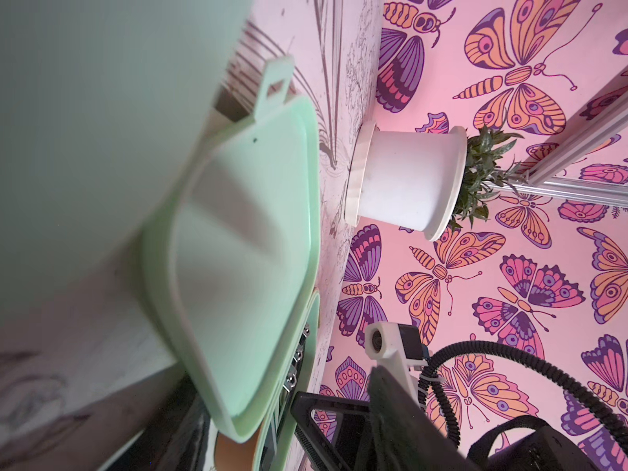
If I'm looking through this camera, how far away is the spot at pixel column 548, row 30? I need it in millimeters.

391 mm.

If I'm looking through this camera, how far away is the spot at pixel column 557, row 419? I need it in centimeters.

61.2 cm.

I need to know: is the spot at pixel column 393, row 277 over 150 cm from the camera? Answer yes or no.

No.

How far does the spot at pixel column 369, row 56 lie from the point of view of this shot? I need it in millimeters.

346 mm.

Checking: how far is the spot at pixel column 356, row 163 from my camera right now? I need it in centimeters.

37.8 cm.

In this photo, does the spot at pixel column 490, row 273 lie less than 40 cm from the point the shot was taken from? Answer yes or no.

No.

